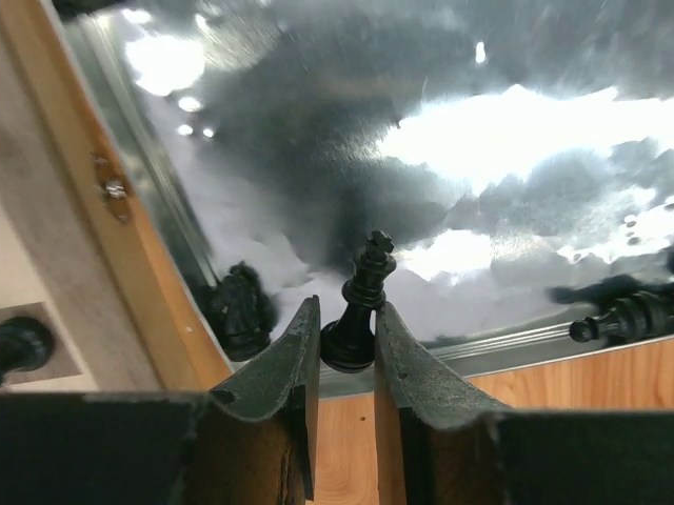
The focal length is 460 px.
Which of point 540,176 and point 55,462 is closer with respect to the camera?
point 55,462

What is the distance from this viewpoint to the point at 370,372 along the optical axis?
0.586ft

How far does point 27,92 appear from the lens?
0.127 m

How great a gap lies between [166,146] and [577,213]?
0.137 metres

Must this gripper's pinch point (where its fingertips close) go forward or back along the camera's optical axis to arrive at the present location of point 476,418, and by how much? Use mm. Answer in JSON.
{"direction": "back", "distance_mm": 113}

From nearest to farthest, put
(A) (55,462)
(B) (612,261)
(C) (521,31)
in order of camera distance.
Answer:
(A) (55,462)
(C) (521,31)
(B) (612,261)

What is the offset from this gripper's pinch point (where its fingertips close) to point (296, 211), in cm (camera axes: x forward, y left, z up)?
(0.6, 1.8, 3.3)

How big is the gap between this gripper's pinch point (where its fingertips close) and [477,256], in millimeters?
49

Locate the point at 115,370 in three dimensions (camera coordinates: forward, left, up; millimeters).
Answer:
(164, 79, -42)

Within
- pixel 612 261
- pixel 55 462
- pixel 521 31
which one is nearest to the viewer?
pixel 55 462

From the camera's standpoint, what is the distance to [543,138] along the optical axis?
0.141 meters

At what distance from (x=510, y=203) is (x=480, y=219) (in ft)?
0.036

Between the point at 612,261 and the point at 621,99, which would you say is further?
the point at 612,261

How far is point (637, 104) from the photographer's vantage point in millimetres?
135

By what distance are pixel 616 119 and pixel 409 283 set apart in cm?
8.5

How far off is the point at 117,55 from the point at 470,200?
0.117 metres

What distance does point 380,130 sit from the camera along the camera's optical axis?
14.2 cm

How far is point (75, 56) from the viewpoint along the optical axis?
0.130 meters

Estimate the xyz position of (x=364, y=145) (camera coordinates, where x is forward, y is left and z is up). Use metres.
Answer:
(0.144, -0.009, 0.034)

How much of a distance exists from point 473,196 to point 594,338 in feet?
0.221

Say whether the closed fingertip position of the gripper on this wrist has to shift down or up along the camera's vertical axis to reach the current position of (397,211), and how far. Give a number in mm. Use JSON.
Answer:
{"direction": "up", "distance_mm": 33}

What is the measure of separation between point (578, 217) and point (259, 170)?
0.108 meters

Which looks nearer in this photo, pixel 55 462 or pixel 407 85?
pixel 55 462

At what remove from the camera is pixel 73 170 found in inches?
5.46

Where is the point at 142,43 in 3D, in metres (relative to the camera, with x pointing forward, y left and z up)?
(0.134, 0.056, 0.061)

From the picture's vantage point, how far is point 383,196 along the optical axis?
15.1 cm

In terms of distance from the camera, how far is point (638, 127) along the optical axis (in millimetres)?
138
